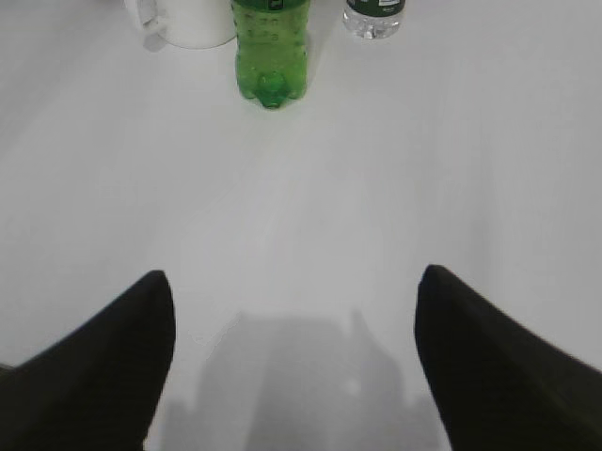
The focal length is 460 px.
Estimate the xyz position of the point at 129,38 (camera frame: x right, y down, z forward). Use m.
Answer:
(-0.160, -0.157, 0.428)

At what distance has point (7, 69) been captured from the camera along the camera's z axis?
1.325ft

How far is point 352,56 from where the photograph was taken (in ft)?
1.370

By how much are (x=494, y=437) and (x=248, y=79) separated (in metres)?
0.327

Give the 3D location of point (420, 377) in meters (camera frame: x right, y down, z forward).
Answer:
(0.068, 0.097, 0.266)

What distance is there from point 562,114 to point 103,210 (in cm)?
36.4

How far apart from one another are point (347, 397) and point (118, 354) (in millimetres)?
199

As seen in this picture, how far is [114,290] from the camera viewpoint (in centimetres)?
29.3

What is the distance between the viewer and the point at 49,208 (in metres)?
0.327

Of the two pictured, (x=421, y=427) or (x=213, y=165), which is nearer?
(x=421, y=427)

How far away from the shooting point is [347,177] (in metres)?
0.343

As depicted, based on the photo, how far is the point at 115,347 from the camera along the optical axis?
0.279 feet

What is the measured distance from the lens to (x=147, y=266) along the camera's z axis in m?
0.303

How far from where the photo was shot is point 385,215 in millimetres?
325

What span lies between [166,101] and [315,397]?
26.0 cm

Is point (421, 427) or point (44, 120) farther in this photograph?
point (44, 120)
